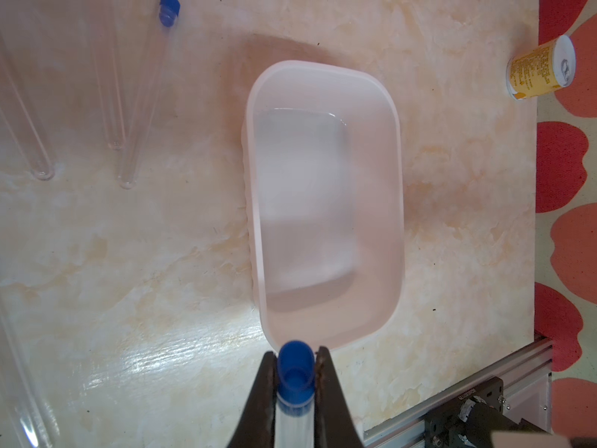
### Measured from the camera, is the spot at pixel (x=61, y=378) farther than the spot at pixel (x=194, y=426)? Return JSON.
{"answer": false}

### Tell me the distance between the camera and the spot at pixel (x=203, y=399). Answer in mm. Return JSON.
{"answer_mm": 250}

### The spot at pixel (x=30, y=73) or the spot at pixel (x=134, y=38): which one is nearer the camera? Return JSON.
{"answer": "spot at pixel (x=30, y=73)"}

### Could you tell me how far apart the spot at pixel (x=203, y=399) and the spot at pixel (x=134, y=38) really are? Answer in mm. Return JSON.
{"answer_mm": 321}

